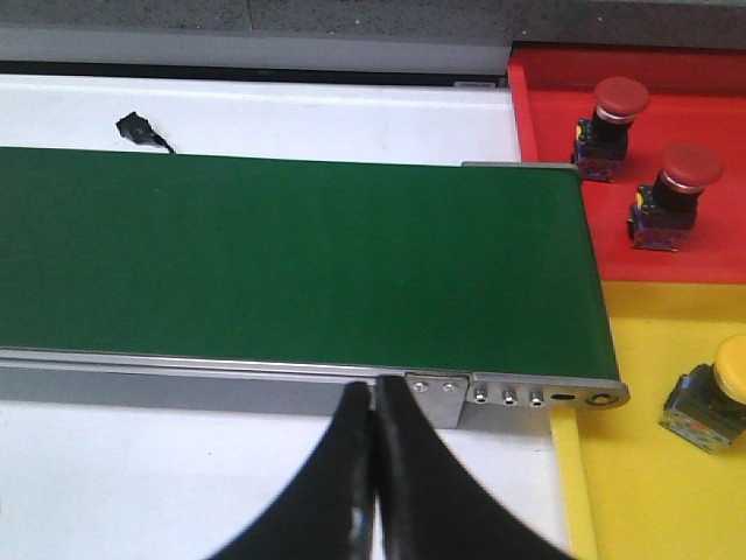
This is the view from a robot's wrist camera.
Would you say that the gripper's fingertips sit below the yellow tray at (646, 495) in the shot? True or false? False.
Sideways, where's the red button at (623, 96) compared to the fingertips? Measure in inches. 6.8 in right.
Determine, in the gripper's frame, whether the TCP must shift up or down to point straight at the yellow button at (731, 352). Down.
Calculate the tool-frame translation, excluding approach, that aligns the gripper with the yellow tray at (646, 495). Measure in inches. 5.9 in right; 6.4 in down.
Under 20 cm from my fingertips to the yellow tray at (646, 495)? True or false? False.
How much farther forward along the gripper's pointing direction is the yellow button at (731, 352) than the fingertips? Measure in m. 0.160 m.
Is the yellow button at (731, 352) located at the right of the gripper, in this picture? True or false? True.
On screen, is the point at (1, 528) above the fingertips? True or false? False.
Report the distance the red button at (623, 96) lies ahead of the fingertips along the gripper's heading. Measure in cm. 32.8 cm.
